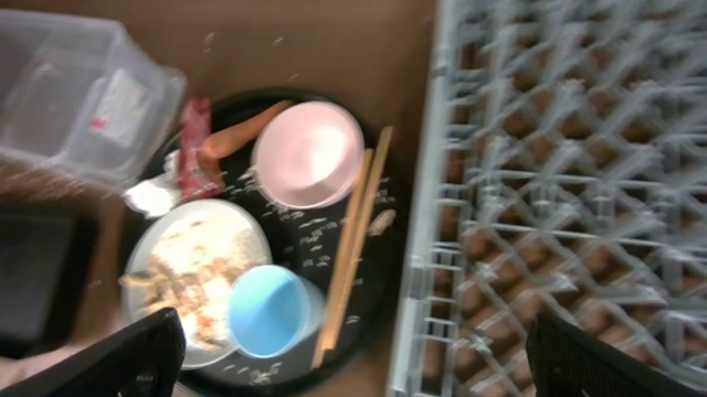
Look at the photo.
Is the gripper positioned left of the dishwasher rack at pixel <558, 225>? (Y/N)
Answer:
Y.
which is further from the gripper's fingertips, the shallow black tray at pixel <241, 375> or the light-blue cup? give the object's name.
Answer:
The shallow black tray.
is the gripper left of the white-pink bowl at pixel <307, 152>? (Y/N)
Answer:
N.
